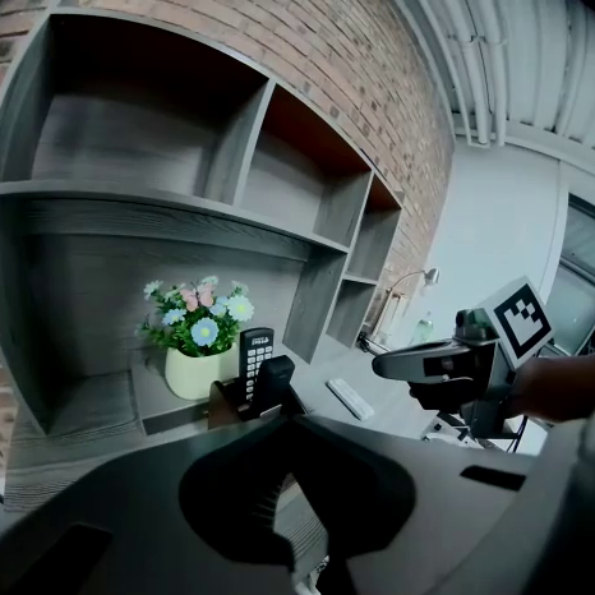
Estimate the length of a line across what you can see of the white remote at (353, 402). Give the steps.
True size ≈ 13.6 cm
Edge pixels: (330, 379), (369, 418)
Size in the image = √((369 - 330)² + (418 - 379)²) = 55 px
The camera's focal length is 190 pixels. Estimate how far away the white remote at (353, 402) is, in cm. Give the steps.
Depth = focal length · true size / size in the image = 190 · 13.6 / 55 = 47.0 cm
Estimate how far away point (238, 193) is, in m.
0.224
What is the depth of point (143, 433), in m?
0.243
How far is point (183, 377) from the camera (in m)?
0.268
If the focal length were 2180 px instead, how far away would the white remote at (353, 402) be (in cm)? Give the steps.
Depth = focal length · true size / size in the image = 2180 · 13.6 / 55 = 539.1 cm
